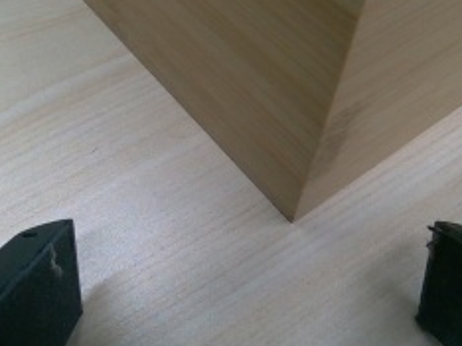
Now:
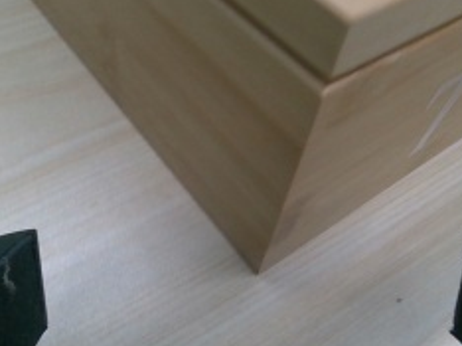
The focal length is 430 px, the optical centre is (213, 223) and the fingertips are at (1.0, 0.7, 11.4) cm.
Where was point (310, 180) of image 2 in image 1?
[360, 84]
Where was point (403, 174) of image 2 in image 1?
out of view
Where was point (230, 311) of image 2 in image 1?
[259, 266]
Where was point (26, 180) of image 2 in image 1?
[17, 127]
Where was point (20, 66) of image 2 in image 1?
[9, 3]
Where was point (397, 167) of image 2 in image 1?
out of view
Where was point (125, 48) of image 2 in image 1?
out of view
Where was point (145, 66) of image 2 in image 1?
out of view
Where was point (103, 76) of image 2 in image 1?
[103, 8]
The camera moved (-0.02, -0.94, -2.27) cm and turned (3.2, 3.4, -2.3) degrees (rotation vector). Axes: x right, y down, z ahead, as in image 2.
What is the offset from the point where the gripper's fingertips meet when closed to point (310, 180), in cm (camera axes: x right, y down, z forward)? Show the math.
In image 1: (360, 84)
Lens distortion: small
Without the rotation = (360, 84) rotated by (-3.2, -3.4, 2.3) degrees = (335, 118)
Shift in y = 118 - 180 = -62 px
Pixels from centre = 118 - 223 = -105 px
Depth = (focal length × move down - pixels from centre × move ahead) / shift = (430 × (-0.94) - (-105) × (-2.27)) / (-62) = (-404.2 - 238.35) / (-62) = -642.55 / (-62) = 10.4 cm
Right of the camera = (x - centre x) × depth / focal length = (310 - 213) × 10.4 / 430 = 2.3 cm
Down from the camera = (y - centre y) × depth / focal length = (180 - 223) × 10.4 / 430 = -1.0 cm
From the fingertips = (right, down, depth) - fingertips = (2.3, -1.0, 10.4) - (1.0, 0.7, 11.4) = (1.3, -1.7, -1.0) cm
Between the fingers? no
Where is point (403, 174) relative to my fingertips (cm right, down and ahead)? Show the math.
In image 1: out of view, so can't triangulate
Depth ≈ 15.7 cm
Right of the camera = (x - centre x) × depth / focal length = (403 - 213) × 15.7 / 430 = 6.9 cm
Down from the camera = (y - centre y) × depth / focal length = (174 - 223) × 15.7 / 430 = -1.8 cm
From the fingertips = (right, down, depth) - fingertips = (6.9, -1.8, 15.7) - (1.0, 0.7, 11.4) = (5.9, -2.5, 4.3) cm
Between the fingers? no
